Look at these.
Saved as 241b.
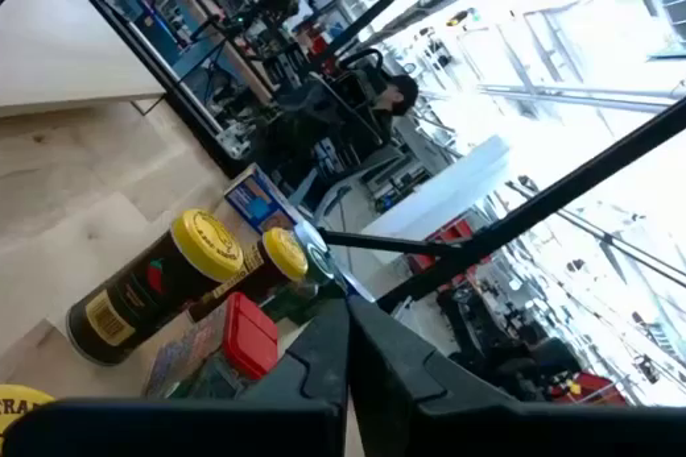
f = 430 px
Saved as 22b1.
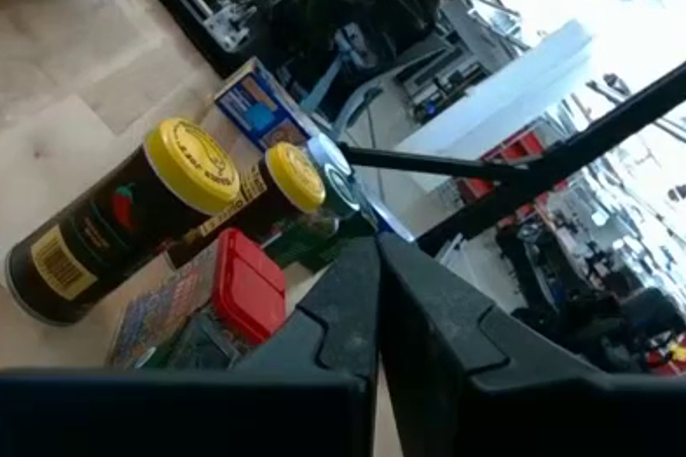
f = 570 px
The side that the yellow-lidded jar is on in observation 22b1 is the left.
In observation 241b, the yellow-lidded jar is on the left.
